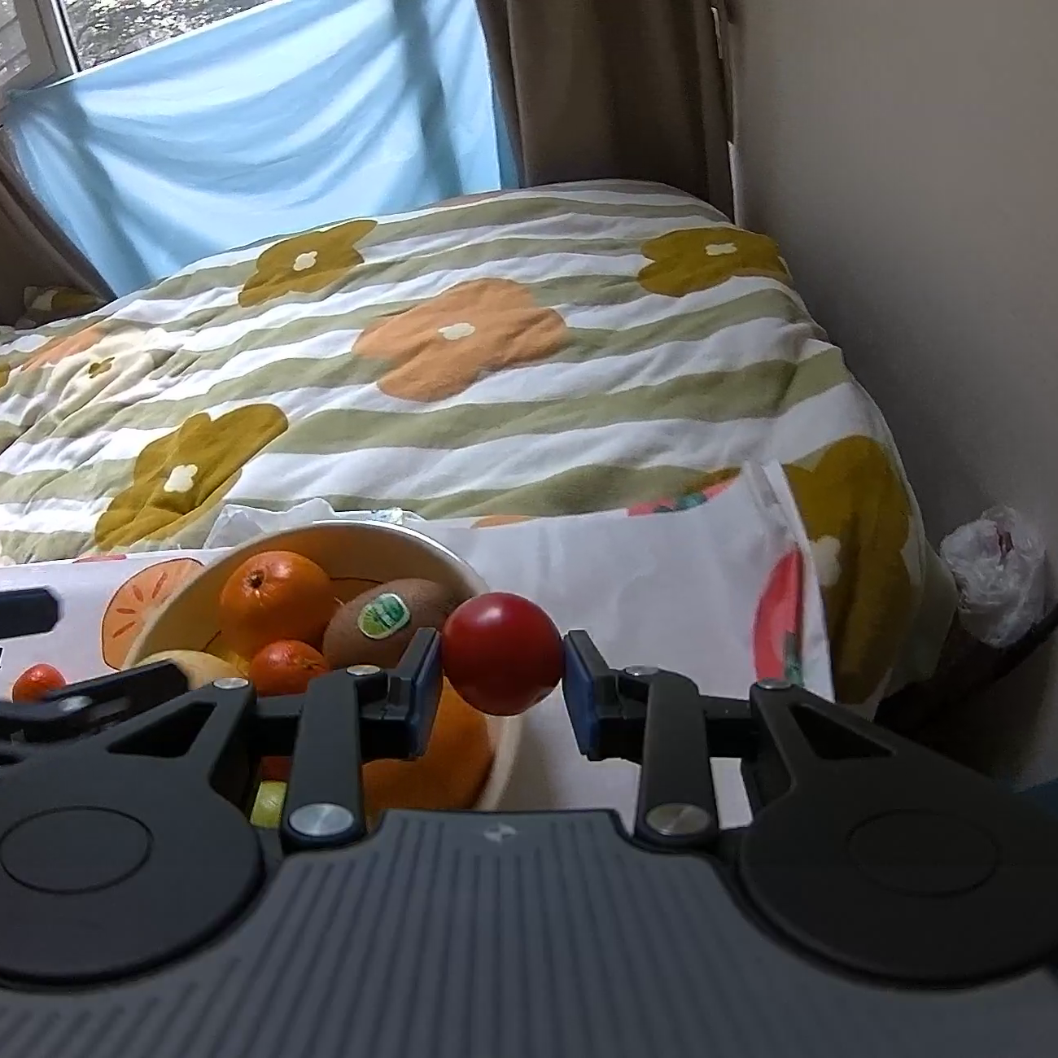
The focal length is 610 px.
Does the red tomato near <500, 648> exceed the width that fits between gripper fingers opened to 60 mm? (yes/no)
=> no
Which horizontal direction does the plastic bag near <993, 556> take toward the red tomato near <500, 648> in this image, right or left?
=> left
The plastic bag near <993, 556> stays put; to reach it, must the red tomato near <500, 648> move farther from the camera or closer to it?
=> farther
